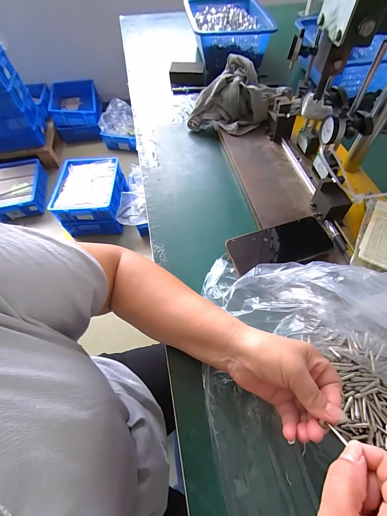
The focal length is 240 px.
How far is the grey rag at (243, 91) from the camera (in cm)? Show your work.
Edge pixels: (248, 58), (192, 131)
Physical size: about 21.1 cm
Size in pixels = sqrt((248 - 192)^2 + (131 - 58)^2) = 92 px
Depth = focal length * physical size / size in pixels = 240 * 21.1 / 92 = 55.0 cm
